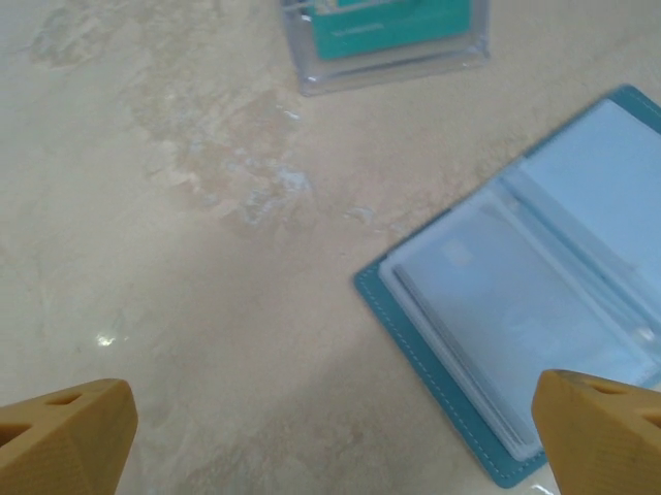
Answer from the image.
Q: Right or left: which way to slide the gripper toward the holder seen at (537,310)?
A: right
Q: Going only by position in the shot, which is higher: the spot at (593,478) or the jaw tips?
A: the jaw tips
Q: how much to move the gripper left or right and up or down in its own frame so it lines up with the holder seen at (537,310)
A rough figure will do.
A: right 9 cm, down 3 cm
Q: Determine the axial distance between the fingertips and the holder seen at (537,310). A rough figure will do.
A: about 7 cm
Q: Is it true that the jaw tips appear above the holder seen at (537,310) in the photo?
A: no
